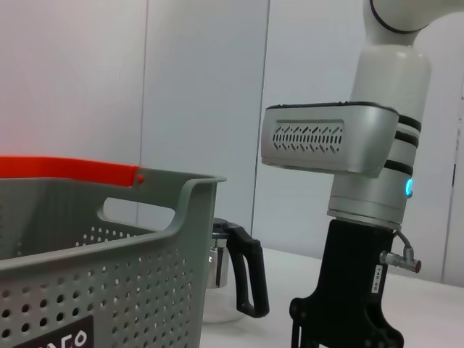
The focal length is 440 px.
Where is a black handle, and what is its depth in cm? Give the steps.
Pixel: (242, 246)
Endpoints: (241, 228), (256, 317)
Span in pixels = sqrt((256 - 241)^2 + (317 - 228)^2) = 90 px
True span: about 10.7 cm
Distance = focal length * true span / span in pixels = 440 * 10.7 / 90 = 52.3 cm
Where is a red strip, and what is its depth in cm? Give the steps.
Pixel: (13, 167)
Endpoints: (68, 178), (69, 159)
Span in pixels = sqrt((69 - 68)^2 + (178 - 159)^2) = 19 px
True span: about 2.2 cm
Distance = focal length * true span / span in pixels = 440 * 2.2 / 19 = 50.9 cm
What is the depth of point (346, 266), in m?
0.343
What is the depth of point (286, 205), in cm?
95.7
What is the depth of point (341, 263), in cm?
34.6
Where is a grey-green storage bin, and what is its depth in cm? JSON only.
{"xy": [89, 280], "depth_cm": 26.2}
